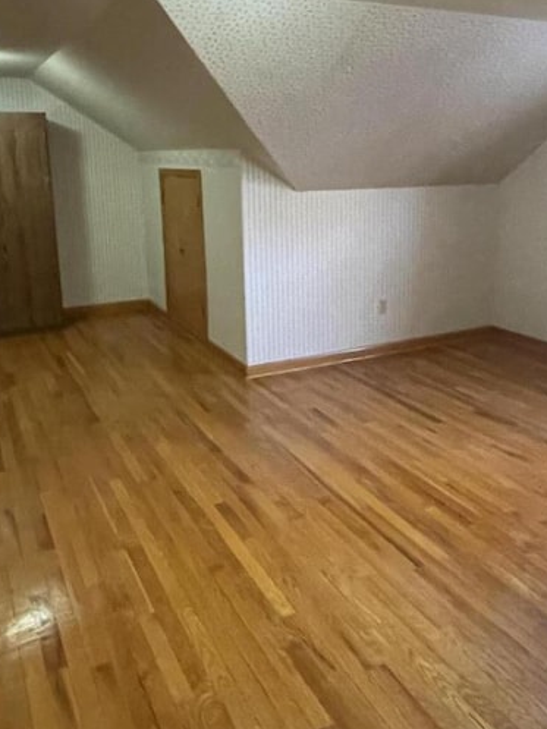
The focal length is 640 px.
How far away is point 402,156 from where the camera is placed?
417cm

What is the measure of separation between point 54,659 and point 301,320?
114 inches

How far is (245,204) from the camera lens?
4.14 metres

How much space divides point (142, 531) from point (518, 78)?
3.21 m

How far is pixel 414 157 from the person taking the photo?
4.23m

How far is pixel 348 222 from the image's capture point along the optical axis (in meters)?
4.52

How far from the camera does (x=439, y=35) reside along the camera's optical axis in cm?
300

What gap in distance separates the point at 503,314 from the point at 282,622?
3836mm

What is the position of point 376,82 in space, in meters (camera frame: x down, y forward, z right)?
(-1.51, 3.29, 0.55)

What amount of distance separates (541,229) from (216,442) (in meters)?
3.03

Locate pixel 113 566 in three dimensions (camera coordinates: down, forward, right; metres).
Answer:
(0.74, 2.48, -0.59)

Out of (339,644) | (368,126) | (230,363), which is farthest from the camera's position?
(230,363)

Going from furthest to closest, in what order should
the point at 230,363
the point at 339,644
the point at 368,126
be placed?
the point at 230,363 > the point at 368,126 > the point at 339,644

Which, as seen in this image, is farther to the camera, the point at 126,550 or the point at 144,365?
the point at 144,365

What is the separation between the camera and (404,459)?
3257 mm

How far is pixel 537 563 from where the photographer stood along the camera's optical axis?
2411mm

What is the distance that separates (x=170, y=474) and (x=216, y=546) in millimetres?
662

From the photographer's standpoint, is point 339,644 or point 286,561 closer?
point 339,644

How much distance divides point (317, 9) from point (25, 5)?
52.1 inches

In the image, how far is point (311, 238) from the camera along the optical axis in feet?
14.5

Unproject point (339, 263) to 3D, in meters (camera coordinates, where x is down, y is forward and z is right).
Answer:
(-0.74, 4.57, 0.49)

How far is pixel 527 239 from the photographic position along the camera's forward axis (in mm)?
4884
